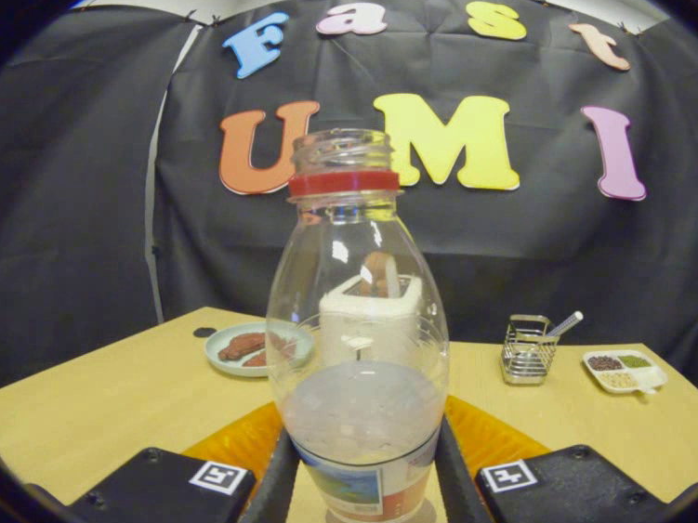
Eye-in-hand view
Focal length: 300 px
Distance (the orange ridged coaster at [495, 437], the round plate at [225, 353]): 0.497 meters
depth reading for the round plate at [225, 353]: 0.485 meters
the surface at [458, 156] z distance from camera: 0.623 meters
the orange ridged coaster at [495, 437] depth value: 0.086 meters
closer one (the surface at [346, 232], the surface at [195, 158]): The surface at [346, 232]
